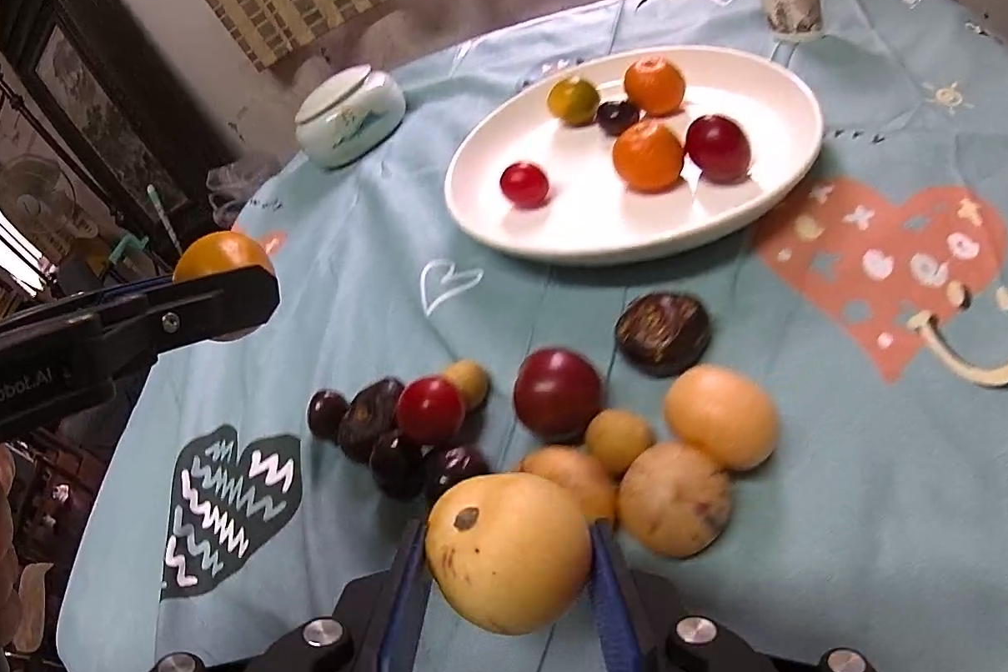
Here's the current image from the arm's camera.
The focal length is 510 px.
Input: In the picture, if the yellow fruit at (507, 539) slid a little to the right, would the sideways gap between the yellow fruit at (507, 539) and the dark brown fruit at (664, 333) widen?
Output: no
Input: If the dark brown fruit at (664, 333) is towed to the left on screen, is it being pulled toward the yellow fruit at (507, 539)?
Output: yes
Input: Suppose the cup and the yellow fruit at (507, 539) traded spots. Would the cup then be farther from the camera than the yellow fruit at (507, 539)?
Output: no
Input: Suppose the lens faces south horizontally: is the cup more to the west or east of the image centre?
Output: west
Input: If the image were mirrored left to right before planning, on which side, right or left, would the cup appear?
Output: left
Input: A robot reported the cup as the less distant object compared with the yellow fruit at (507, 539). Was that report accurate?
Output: no
